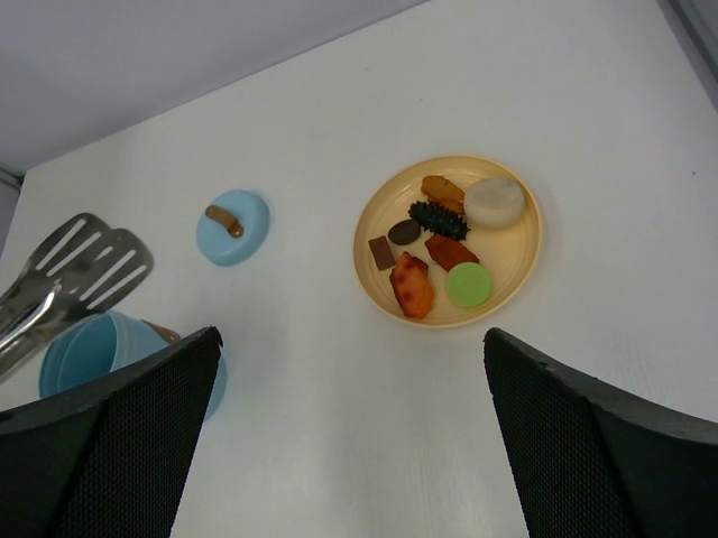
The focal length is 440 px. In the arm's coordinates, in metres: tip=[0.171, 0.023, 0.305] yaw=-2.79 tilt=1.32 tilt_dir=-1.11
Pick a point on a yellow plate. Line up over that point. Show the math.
Yellow plate: at (507, 252)
Spot straight below the gripper: (477, 421)
Offset right in the image ≈ 0.048 m
Offset up in the image ≈ 0.161 m
Image right, in the arm's axes = (cos(yaw), sin(yaw)) = (cos(-2.79), sin(-2.79)) = (-0.939, -0.344)
Image up, in the arm's axes = (-sin(yaw), cos(yaw)) = (0.344, -0.939)
Move = offset right * image right + offset up * image up = 0.048 * (-0.939, -0.344) + 0.161 * (0.344, -0.939) = (0.010, -0.168) m
Target = tip + move = (0.171, 0.023) + (0.010, -0.168) = (0.181, -0.145) m
Length of the move = sqrt(0.010^2 + (-0.168)^2) = 0.168 m
Lined up before moving (within 0.02 m)? 0.168 >= 0.02, so no
